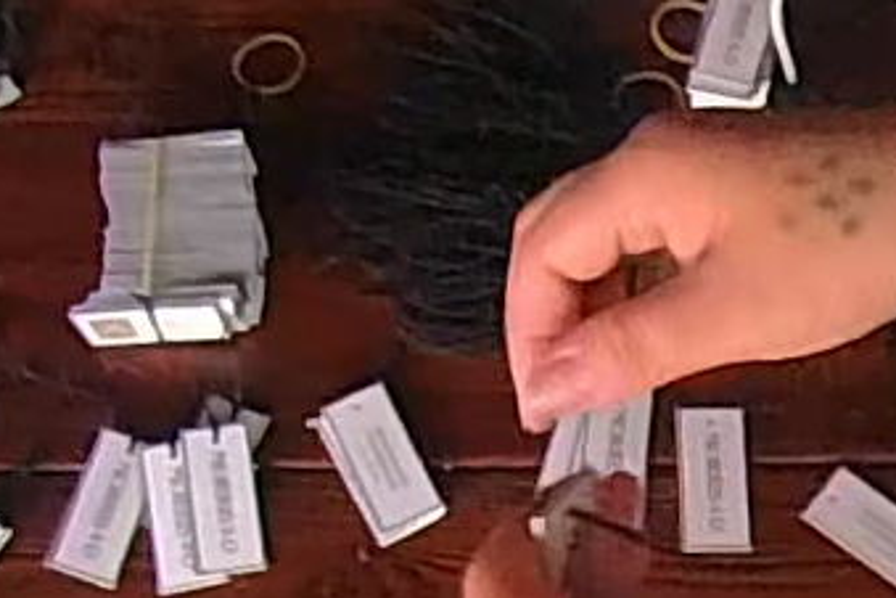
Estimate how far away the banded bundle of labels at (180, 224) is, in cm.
59.6
